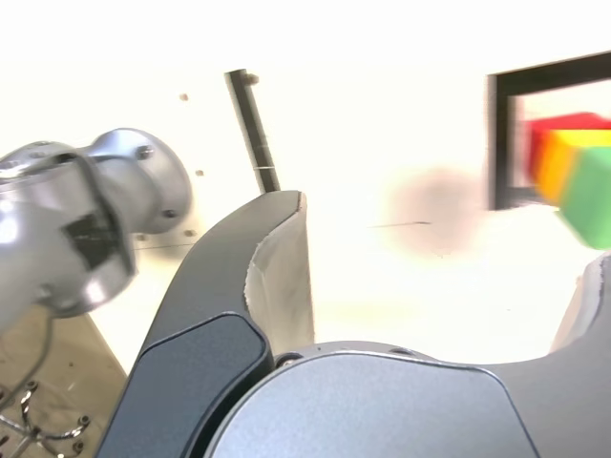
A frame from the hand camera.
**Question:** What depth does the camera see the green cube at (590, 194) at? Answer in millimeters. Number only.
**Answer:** 187

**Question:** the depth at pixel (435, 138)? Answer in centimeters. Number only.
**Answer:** 28.5

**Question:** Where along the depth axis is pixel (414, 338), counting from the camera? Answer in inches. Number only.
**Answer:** 15.3

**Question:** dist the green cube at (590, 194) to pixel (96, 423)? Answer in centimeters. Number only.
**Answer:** 280.4

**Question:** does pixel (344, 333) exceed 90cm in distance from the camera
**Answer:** No.

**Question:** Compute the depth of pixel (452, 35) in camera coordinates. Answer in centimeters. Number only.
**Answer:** 25.0

